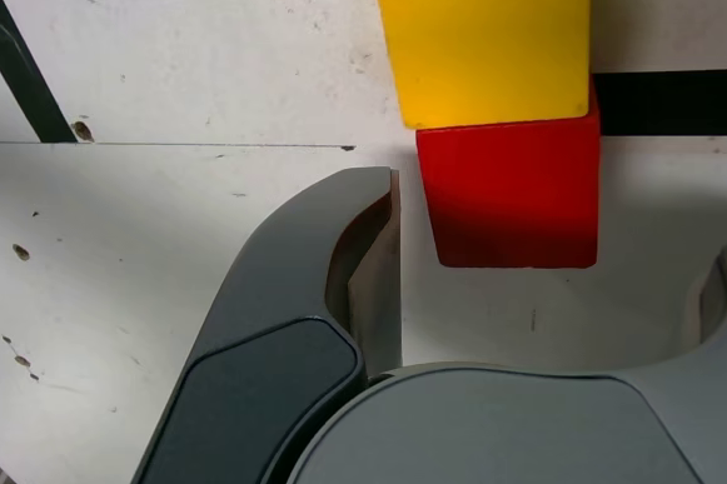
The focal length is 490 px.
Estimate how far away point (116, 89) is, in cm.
17.9
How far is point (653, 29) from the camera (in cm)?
12.3
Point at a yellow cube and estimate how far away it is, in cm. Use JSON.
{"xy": [483, 11], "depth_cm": 9.7}
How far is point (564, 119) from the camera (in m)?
0.105
